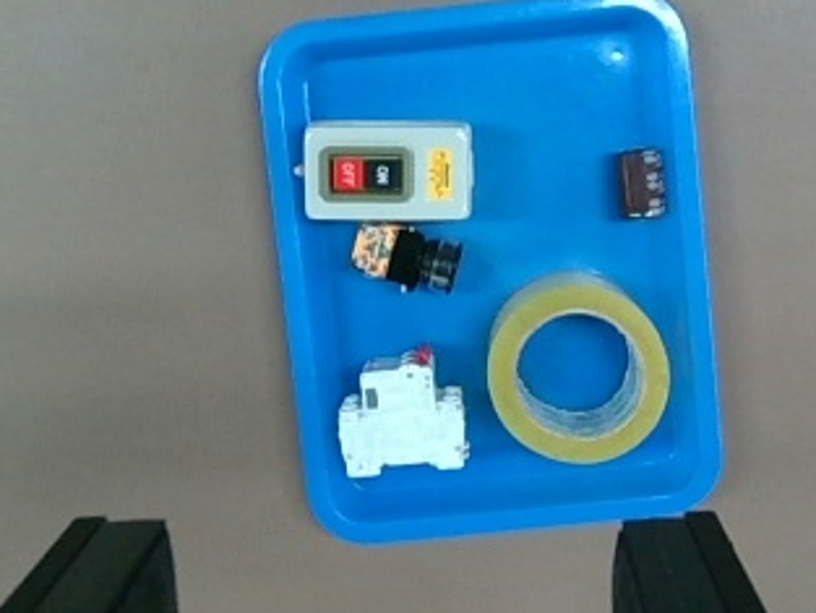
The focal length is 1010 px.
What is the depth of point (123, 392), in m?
0.668
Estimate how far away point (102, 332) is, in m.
0.664
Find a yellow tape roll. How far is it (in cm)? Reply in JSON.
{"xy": [603, 431], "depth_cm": 63.1}
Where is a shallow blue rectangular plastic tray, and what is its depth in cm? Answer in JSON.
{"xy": [564, 84], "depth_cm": 64.6}
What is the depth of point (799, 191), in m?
0.651
